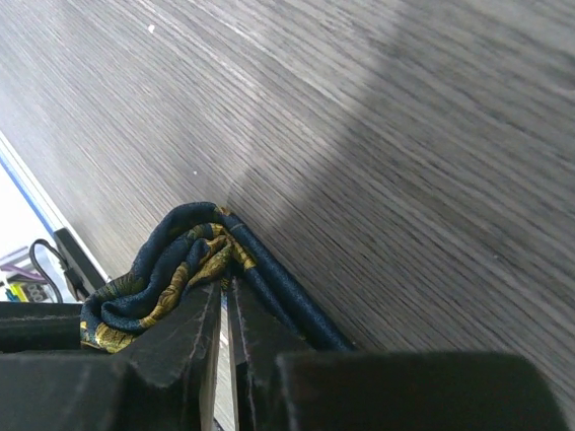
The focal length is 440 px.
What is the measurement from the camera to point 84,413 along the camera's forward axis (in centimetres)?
3.0

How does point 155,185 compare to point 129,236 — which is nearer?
point 155,185

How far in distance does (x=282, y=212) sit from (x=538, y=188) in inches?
2.45

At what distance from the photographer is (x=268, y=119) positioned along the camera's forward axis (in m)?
0.106

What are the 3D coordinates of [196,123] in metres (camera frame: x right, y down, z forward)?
(-0.028, -0.028, 0.130)

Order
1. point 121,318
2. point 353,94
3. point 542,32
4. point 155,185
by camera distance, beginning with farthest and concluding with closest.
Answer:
point 155,185
point 121,318
point 353,94
point 542,32

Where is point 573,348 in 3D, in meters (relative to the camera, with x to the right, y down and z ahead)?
(0.046, 0.022, 0.077)

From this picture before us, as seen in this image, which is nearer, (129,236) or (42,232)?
(129,236)

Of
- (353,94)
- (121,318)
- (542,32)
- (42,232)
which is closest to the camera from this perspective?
(542,32)

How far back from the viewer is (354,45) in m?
0.081

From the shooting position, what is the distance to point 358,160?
9.2 centimetres

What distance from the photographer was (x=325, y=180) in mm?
102

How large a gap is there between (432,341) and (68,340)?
0.091 metres

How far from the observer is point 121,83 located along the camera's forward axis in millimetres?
155

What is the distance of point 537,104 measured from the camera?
0.065 meters

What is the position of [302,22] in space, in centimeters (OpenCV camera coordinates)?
(0.3, -3.7, 8.7)

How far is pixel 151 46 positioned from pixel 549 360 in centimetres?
12.4

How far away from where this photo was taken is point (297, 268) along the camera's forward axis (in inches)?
4.90

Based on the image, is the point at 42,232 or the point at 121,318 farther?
the point at 42,232

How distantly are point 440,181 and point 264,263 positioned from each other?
0.205 feet

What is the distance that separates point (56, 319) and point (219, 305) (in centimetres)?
4.5

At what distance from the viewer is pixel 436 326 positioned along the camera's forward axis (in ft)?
0.317
